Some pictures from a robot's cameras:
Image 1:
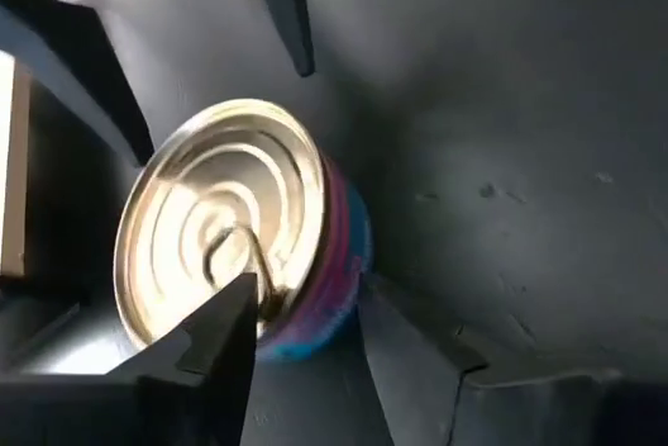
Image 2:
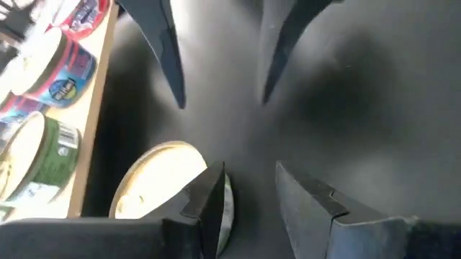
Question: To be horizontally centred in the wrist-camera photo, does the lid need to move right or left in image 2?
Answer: Right.

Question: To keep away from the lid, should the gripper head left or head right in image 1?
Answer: Right.

